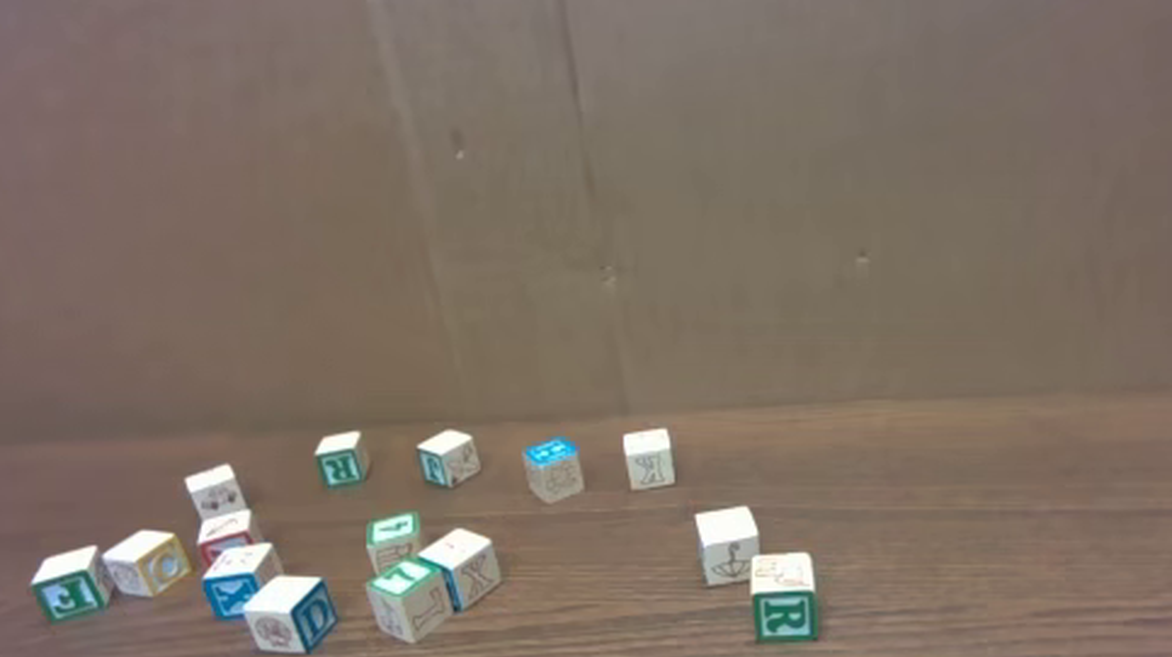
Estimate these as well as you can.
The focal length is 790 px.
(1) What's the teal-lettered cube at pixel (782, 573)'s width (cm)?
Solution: Approx. 2.9 centimetres
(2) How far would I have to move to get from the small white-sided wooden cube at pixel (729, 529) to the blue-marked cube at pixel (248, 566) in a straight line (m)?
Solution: Approx. 0.279 metres
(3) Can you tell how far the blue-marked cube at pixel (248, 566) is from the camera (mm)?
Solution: Approx. 453 millimetres
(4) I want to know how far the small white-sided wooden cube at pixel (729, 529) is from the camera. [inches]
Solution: Approx. 16.5 inches
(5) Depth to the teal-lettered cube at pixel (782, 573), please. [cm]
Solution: Approx. 37.8 centimetres
